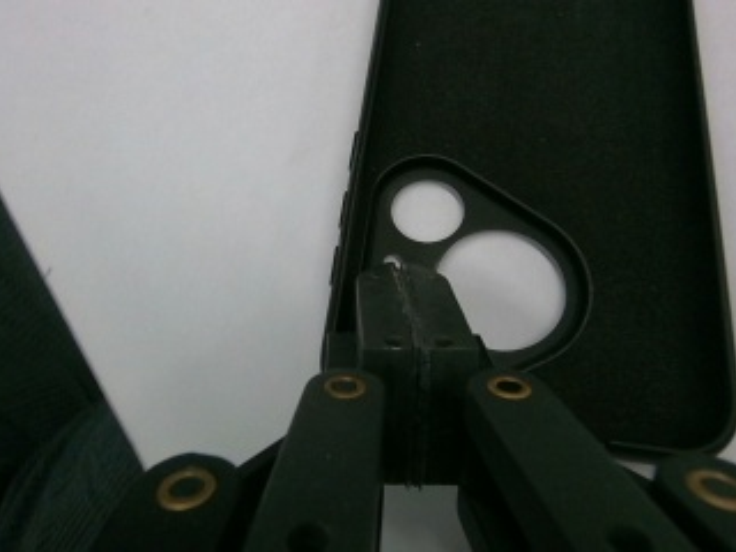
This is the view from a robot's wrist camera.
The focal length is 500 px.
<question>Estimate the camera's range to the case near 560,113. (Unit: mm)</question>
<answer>Approximately 130 mm.</answer>
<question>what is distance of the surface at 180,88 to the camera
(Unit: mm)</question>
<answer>Approximately 143 mm.</answer>
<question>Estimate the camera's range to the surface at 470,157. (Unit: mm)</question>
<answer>Approximately 128 mm.</answer>
